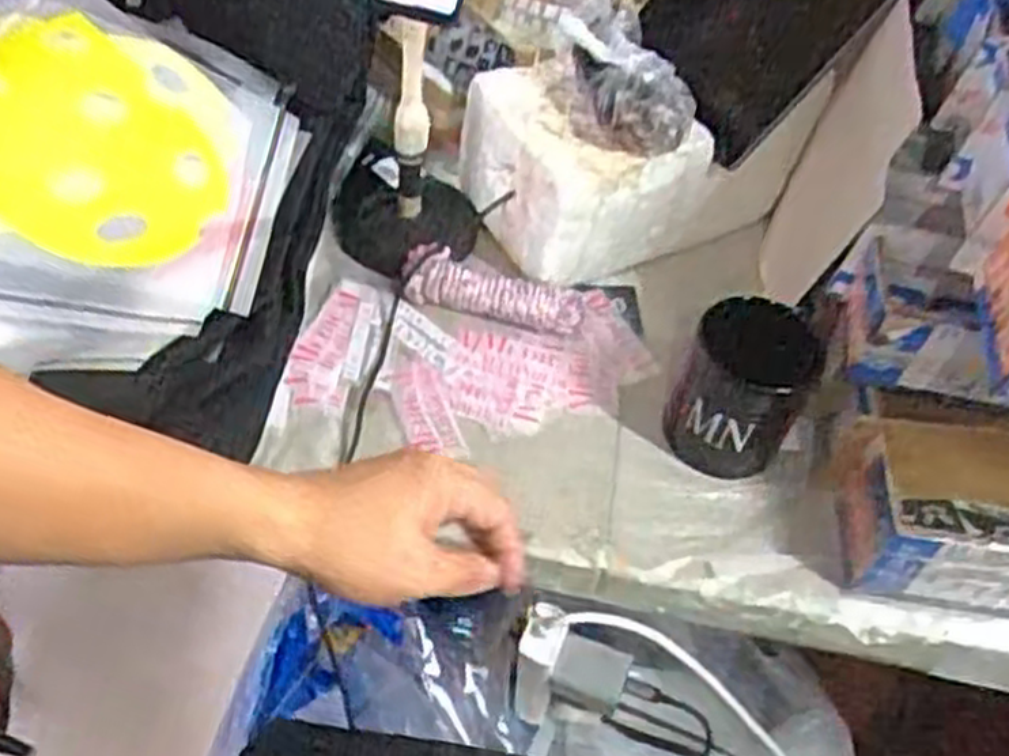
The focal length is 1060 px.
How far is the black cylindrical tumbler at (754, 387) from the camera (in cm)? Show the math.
Opposite edges: (777, 301), (707, 476)
Physical size ≈ 12.4 cm
Size in pixels = √((777 − 707)² + (476 − 301)²) = 188 px
Distance from the camera = focal length × physical size ÷ size in pixels = 1060 × 12.4 ÷ 188 = 69.9 cm
